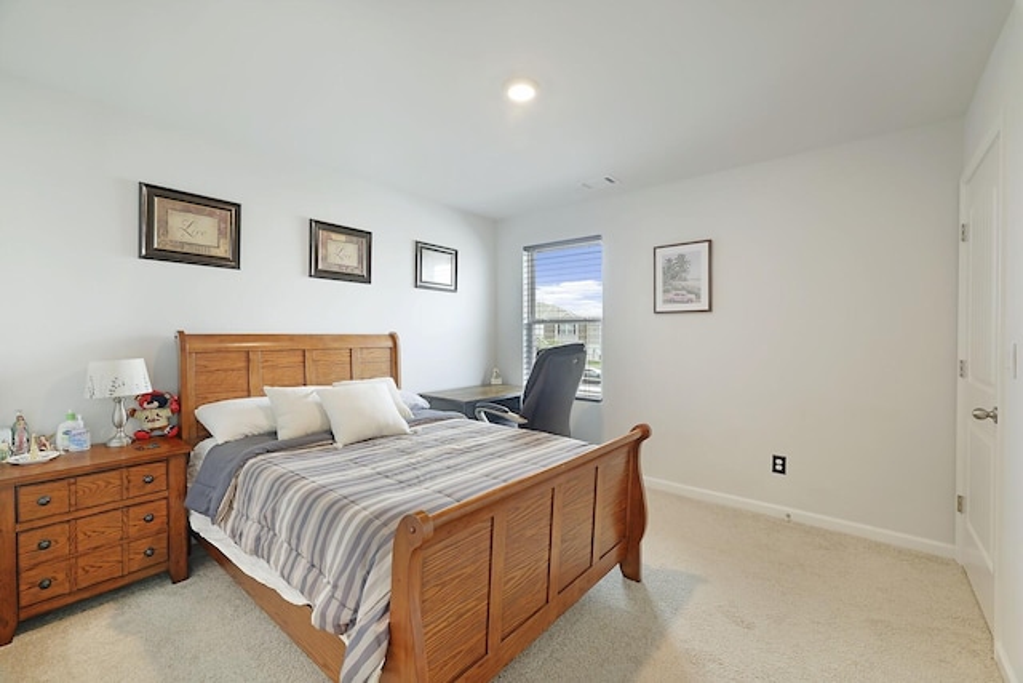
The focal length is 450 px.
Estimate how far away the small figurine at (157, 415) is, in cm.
251.2
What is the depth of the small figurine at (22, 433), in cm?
209.5
